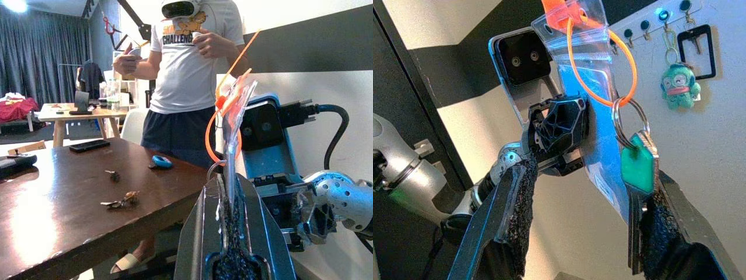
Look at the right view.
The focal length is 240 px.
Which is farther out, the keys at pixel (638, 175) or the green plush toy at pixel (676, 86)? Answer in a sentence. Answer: Comparing the green plush toy at pixel (676, 86) and the keys at pixel (638, 175), the more distant object is the green plush toy.
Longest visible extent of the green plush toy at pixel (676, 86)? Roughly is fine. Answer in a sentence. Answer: The longest visible dimension of the green plush toy at pixel (676, 86) is 10 centimeters.
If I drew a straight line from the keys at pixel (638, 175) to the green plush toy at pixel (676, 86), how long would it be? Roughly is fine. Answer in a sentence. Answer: The real-world distance between the keys at pixel (638, 175) and the green plush toy at pixel (676, 86) is approximately 47 centimeters.
